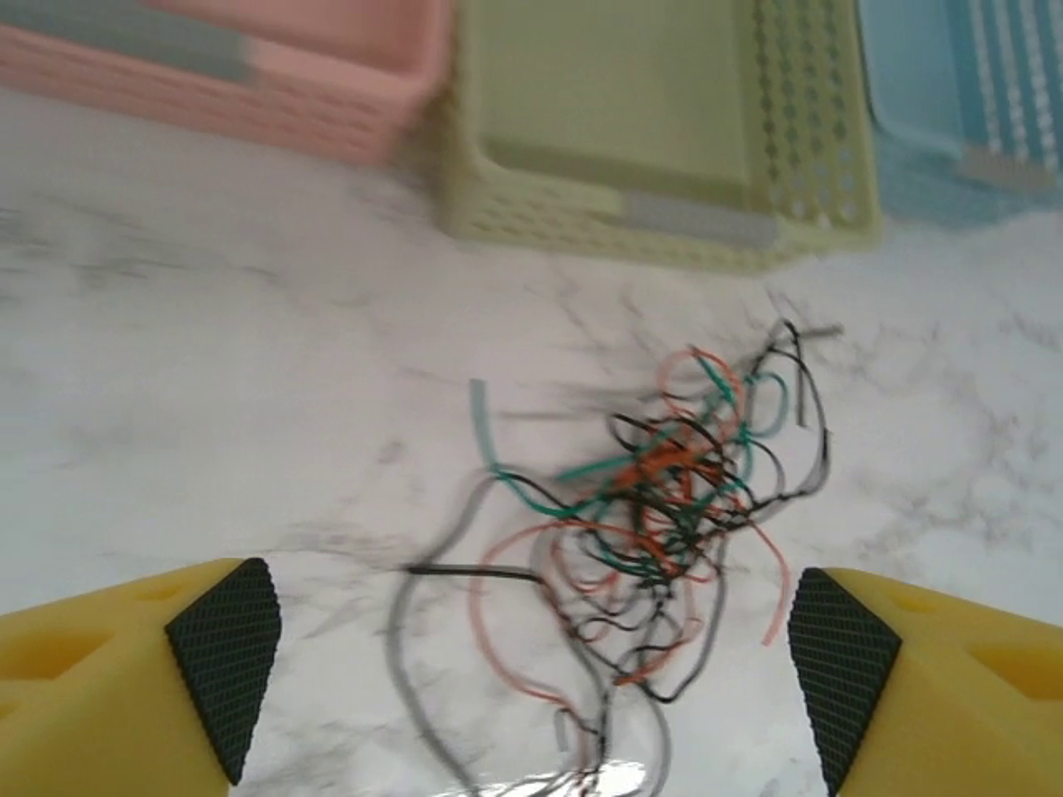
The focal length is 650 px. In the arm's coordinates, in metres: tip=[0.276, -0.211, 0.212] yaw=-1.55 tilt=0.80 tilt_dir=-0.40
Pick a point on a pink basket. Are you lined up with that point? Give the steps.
Pink basket: at (329, 92)
Where the gripper would land if lowered vertically: (357, 551)
Offset right in the picture: about -0.030 m
Offset up in the picture: about 0.169 m
Picture right, in the arm's axes = (cos(yaw), sin(yaw)) = (cos(-1.55), sin(-1.55)) = (0.021, -1.000)
Picture up, in the arm's axes = (-sin(yaw), cos(yaw)) = (1.000, 0.021)
Move = offset right * picture right + offset up * picture up = -0.030 * (0.021, -1.000) + 0.169 * (1.000, 0.021) = (0.168, 0.034) m
New position = tip + move = (0.276, -0.211) + (0.168, 0.034) = (0.444, -0.177) m
Distance to move = sqrt(0.168^2 + 0.034^2) = 0.171 m
Lined up (within 0.02 m)? 0.171 >= 0.02, so no
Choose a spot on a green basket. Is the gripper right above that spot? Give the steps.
Green basket: at (666, 132)
Where the gripper would land if lowered vertically: (357, 551)
Offset right in the picture: about 0.160 m
Offset up in the picture: about 0.238 m
Picture right, in the arm's axes = (cos(yaw), sin(yaw)) = (cos(-1.55), sin(-1.55)) = (0.021, -1.000)
Picture up, in the arm's axes = (-sin(yaw), cos(yaw)) = (1.000, 0.021)
Move = offset right * picture right + offset up * picture up = 0.160 * (0.021, -1.000) + 0.238 * (1.000, 0.021) = (0.241, -0.155) m
New position = tip + move = (0.276, -0.211) + (0.241, -0.155) = (0.517, -0.366) m
Distance to move = sqrt(0.241^2 + (-0.155)^2) = 0.287 m
Lined up (within 0.02 m)? 0.287 >= 0.02, so no
